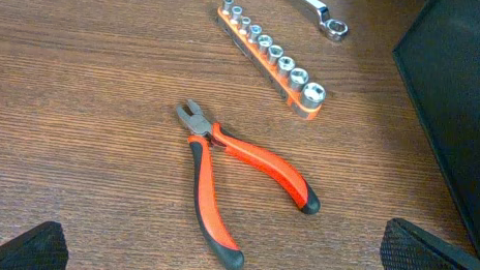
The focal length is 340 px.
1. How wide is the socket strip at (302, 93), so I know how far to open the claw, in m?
0.022 m, roughly.
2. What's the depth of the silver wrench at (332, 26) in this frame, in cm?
Maybe 28.9 cm.
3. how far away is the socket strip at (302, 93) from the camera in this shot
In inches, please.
Close to 9.1 in.
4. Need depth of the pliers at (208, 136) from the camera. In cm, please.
Depth: 21.6 cm.
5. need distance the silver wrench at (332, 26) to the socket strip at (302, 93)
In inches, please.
About 3.7 in apart.
